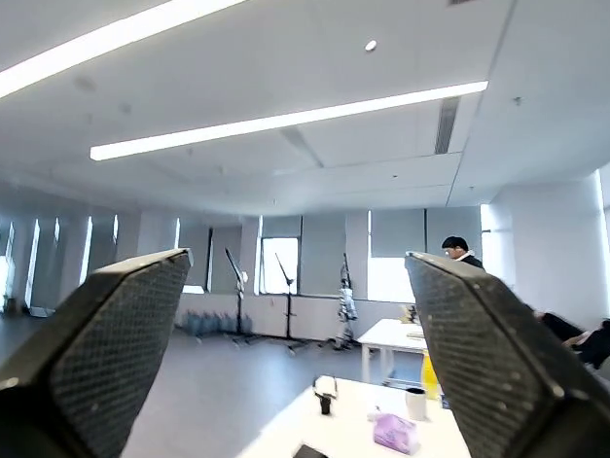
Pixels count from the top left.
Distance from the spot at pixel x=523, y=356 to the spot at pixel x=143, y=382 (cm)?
~9.2 cm

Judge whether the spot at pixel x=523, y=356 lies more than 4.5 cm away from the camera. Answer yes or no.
yes

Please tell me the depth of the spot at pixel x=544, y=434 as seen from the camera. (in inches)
Approximately 2.6 in.

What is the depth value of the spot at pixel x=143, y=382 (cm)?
It's about 7.0 cm away.

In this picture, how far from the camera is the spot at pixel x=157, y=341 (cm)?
7.5 cm.

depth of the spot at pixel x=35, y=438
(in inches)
Estimated at 1.9 in.

